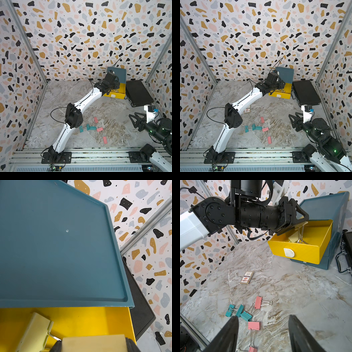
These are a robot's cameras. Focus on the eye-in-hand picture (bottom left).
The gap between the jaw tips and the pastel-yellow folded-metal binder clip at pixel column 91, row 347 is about 1.8 centimetres.
